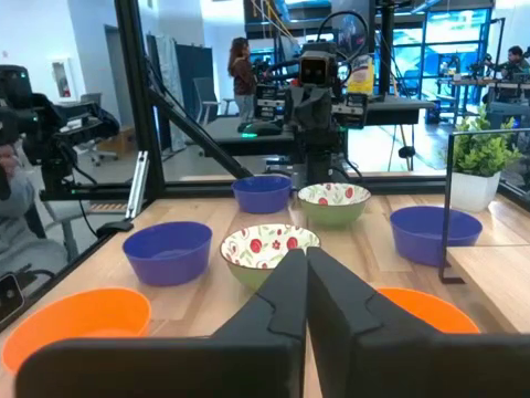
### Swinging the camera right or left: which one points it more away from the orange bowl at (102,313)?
Right.

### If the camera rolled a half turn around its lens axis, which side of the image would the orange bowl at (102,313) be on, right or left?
Right.

